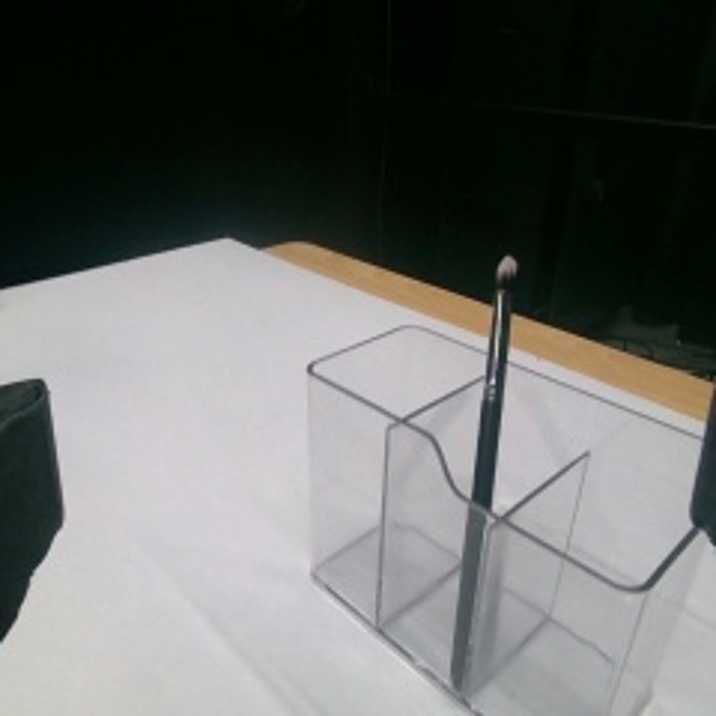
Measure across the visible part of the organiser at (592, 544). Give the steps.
Real size: about 11.7 cm
Edges: (425, 672), (540, 375)
Size in pixels = sqrt((540 - 425)^2 + (672 - 375)^2) = 318 px
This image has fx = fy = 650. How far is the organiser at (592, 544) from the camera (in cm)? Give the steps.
Distance from the camera = focal length * real size / size in pixels = 650 * 11.7 / 318 = 23.9 cm
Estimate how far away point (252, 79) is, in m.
1.235
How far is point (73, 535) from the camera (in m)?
0.305
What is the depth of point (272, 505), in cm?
32.6
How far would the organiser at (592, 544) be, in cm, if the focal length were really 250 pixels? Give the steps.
Distance from the camera = focal length * real size / size in pixels = 250 * 11.7 / 318 = 9.2 cm
